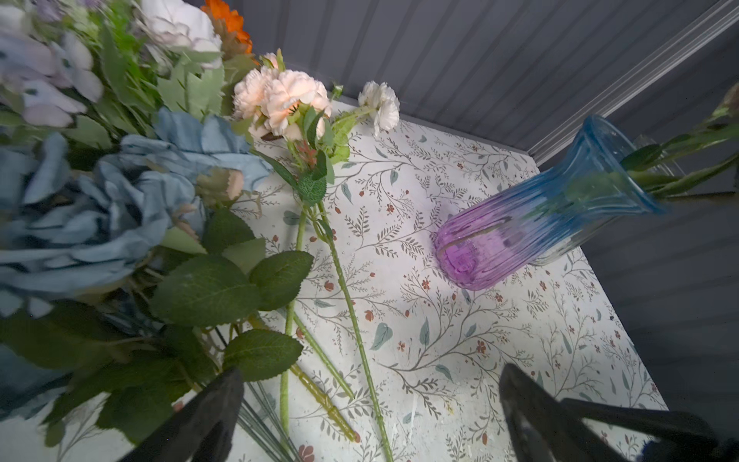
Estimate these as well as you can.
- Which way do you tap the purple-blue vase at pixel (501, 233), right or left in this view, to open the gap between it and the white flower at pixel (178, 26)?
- Right.
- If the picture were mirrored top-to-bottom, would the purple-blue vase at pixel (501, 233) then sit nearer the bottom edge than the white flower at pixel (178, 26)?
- No.
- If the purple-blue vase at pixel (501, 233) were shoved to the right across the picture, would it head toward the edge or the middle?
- The edge.
